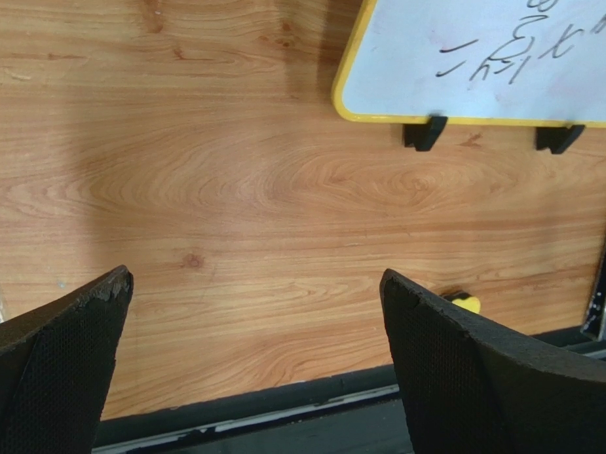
(1) Determine the axial distance between the fingertips and the whiteboard seen at (520, 53).
Solution: 19.9 cm.
(2) Is the whiteboard seen at (520, 53) right of the gripper or left of it?
Solution: Right.
